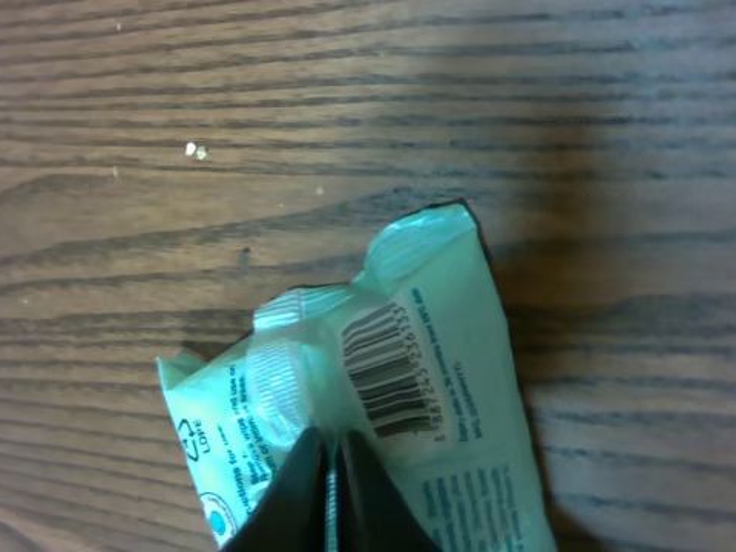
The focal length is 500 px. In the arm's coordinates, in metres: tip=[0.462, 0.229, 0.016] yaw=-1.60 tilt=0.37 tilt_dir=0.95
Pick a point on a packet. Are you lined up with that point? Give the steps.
Packet: pixel (457, 431)
Where the gripper would land: (361, 400)
Error right in the image ≈ 0.023 m
Error up in the image ≈ 0.007 m (measured parallel to the ground, though from here the point appears below the landing spot)
Image right, in the arm's axes = (cos(yaw), sin(yaw)) = (cos(-1.60), sin(-1.60)) = (-0.029, -1.000)
Image up, in the arm's axes = (-sin(yaw), cos(yaw)) = (1.000, -0.029)
Move = error right × image right + error up × image up = 0.023 × (-0.029, -1.000) + 0.007 × (1.000, -0.029) = (0.006, -0.023) m
Target = tip + move = (0.462, 0.229) + (0.006, -0.023) = (0.468, 0.206) m
Length of the move = √(0.006² + (-0.023)²) = 0.024 m
Lined up (within 0.02 m)? 0.024 ≥ 0.02, so no
